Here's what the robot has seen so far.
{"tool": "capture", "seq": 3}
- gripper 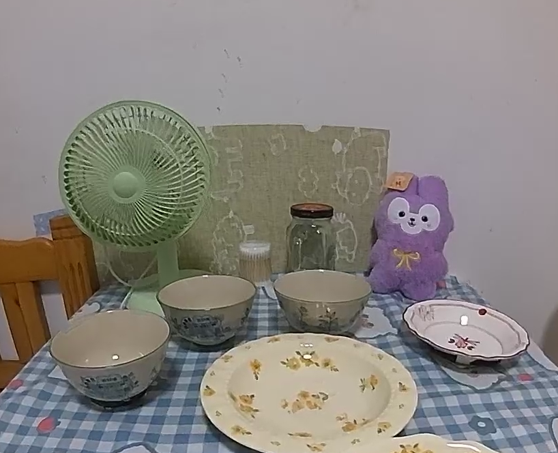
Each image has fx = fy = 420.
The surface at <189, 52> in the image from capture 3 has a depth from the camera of 71cm.
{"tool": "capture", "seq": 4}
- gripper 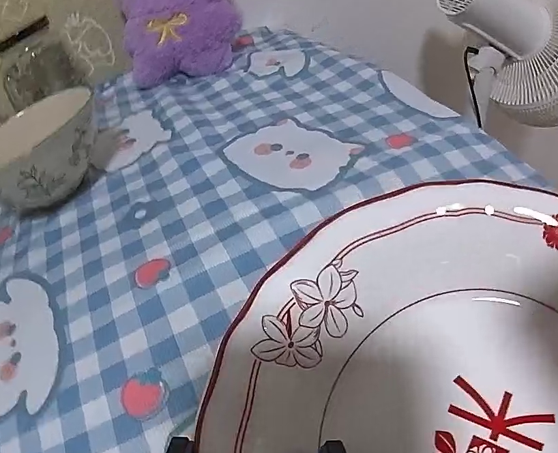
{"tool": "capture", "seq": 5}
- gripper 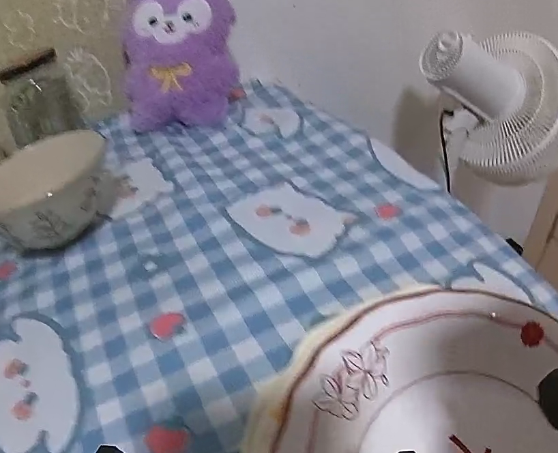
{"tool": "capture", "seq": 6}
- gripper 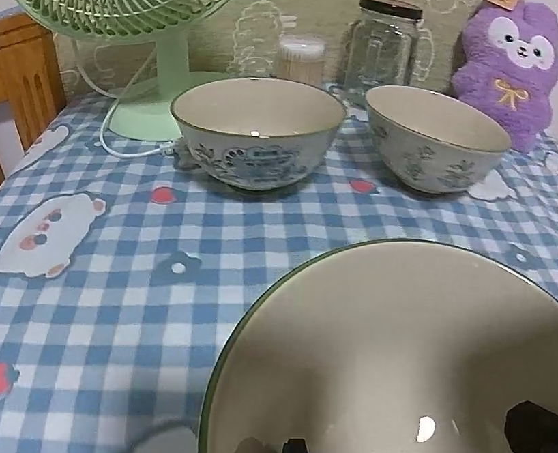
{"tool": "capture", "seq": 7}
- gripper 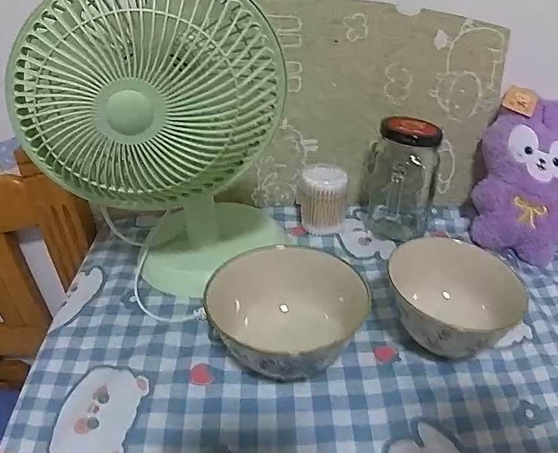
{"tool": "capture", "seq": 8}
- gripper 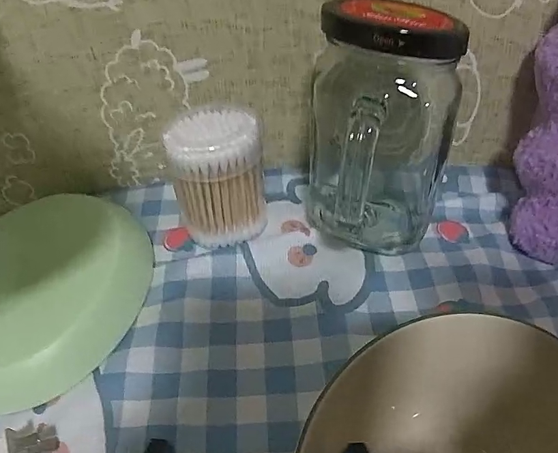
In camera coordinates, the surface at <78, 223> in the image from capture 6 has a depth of 29cm.
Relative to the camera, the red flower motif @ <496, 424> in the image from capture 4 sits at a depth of 12cm.
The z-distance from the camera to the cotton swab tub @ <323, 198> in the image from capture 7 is 48cm.
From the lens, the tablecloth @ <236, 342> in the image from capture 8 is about 21cm away.
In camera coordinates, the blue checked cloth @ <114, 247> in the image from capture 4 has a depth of 26cm.
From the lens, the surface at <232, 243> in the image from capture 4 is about 24cm away.
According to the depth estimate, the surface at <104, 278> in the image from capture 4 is 24cm from the camera.
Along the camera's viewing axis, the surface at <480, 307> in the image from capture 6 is 13cm out.
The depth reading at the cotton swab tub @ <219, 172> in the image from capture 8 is 23cm.
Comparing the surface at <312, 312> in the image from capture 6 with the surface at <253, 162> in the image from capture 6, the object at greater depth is the surface at <253, 162> in the image from capture 6.
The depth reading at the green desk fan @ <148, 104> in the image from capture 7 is 27cm.
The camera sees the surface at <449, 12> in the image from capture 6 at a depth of 49cm.
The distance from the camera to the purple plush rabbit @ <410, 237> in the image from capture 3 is 68cm.
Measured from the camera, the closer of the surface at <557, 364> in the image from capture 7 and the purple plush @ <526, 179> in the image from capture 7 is the surface at <557, 364> in the image from capture 7.
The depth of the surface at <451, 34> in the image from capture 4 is 70cm.
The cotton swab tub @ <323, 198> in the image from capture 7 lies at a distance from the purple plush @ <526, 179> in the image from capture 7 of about 25cm.
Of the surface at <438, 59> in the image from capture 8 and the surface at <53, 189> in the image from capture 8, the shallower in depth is the surface at <438, 59> in the image from capture 8.
